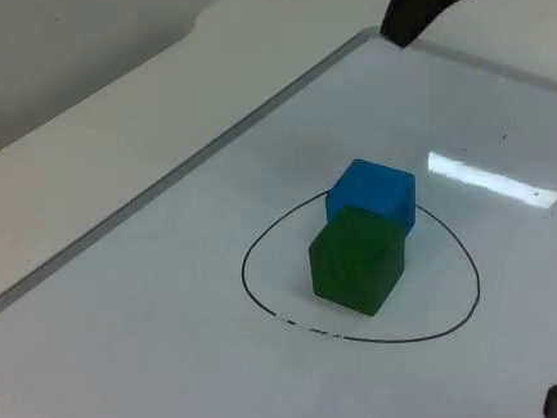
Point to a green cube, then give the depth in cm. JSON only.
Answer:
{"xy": [355, 261], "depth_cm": 51.2}

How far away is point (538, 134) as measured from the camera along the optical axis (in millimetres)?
669

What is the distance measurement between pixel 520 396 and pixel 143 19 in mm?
597

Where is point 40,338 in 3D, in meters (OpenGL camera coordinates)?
(-0.171, -0.094, -0.572)

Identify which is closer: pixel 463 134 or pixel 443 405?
pixel 443 405

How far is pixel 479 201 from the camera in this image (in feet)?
2.02

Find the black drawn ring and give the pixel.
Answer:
(256,291)

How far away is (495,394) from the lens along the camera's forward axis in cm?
48.5

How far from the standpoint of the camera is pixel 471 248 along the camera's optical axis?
1.899 ft

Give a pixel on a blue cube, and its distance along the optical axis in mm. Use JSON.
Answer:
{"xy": [373, 193], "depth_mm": 558}

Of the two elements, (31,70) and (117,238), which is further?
(31,70)

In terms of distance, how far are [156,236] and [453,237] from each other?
0.23 meters

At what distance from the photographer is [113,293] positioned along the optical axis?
595 mm

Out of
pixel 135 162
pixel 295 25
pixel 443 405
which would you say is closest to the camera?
pixel 443 405

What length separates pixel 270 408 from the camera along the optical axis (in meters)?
0.50

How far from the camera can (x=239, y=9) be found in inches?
36.53

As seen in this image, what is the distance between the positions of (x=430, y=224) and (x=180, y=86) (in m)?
0.33

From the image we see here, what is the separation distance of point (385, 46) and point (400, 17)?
29.4 centimetres

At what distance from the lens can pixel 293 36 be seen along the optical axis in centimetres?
86.0

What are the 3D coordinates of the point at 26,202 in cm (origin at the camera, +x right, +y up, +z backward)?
(-22.2, 0.6, -70.1)
